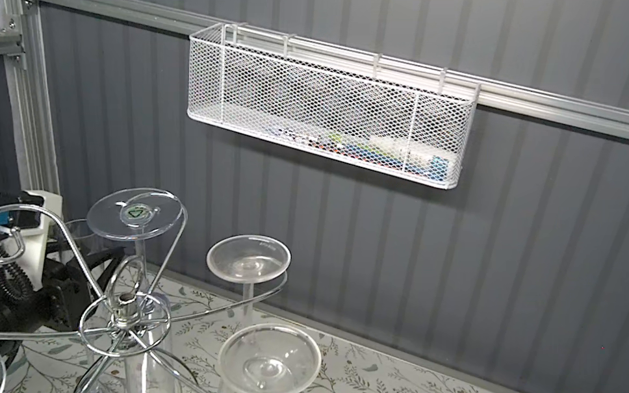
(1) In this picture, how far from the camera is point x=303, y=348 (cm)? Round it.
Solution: 33cm
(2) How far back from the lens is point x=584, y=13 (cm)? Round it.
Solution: 51cm
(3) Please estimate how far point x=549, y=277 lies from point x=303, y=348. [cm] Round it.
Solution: 49cm
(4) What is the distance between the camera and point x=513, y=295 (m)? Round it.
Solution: 0.68m
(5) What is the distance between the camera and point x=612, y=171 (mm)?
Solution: 557mm
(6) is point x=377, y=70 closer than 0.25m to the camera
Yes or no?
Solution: No
